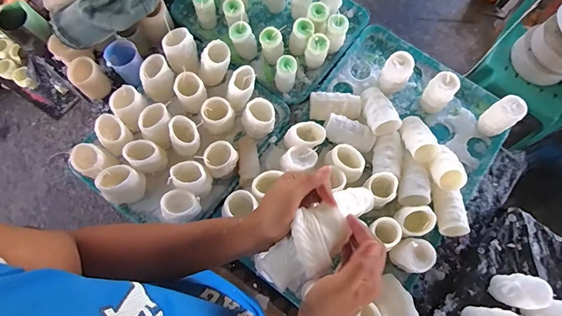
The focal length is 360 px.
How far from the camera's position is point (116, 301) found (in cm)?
32.4

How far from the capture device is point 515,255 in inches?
30.23

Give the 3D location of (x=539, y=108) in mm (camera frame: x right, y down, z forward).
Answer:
(890, -170, 1248)

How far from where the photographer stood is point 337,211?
44.7cm

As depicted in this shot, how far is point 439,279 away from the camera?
79.2 cm

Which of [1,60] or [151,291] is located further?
[1,60]

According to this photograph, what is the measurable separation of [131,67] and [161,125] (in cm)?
16.8

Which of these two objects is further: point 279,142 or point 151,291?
point 279,142

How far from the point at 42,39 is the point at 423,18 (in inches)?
62.41

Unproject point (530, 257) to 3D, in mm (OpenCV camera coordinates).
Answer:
(530, 212, 768)

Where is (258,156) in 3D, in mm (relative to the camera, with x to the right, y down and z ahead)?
(-52, -3, 848)

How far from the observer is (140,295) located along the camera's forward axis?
36.1 centimetres

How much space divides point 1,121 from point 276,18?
132.9cm

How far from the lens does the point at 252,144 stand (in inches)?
32.36

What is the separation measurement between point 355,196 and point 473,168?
1.135 ft

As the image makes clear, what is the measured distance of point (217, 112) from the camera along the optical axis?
0.805 meters

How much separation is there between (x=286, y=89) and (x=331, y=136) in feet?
0.560

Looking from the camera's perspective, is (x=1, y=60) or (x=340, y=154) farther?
(x=1, y=60)

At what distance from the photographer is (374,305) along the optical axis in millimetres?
679

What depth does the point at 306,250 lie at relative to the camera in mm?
418

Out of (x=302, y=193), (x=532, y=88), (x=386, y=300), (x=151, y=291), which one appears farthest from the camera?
(x=532, y=88)

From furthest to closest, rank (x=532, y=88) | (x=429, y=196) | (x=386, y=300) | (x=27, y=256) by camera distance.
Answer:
(x=532, y=88) > (x=429, y=196) > (x=386, y=300) > (x=27, y=256)

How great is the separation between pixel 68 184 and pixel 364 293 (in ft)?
4.758
